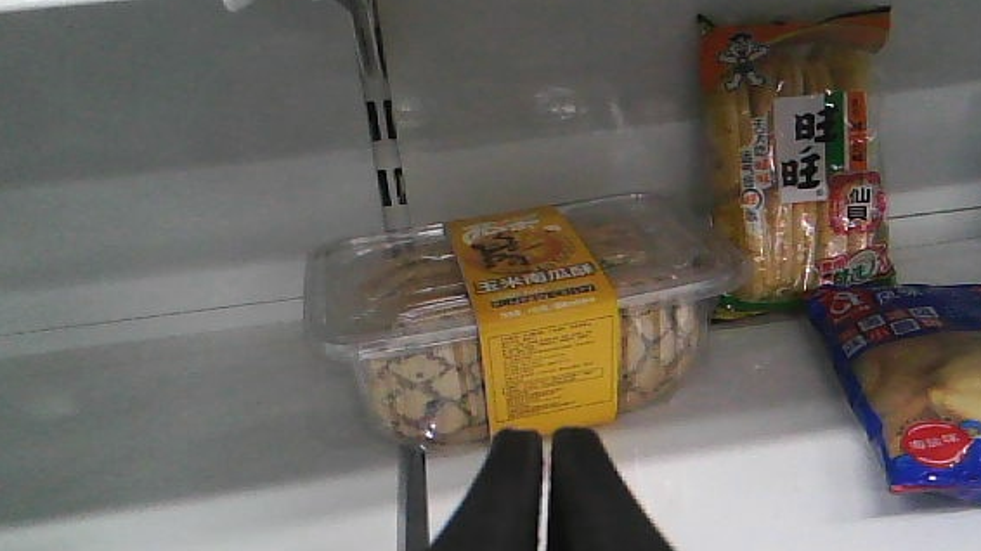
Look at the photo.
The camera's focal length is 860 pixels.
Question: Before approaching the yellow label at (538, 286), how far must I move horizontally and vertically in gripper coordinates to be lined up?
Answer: Left 0.4 cm and down 10.0 cm.

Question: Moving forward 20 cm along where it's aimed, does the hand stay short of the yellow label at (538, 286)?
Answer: Yep.

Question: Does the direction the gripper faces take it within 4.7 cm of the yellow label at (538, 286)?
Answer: Nope.

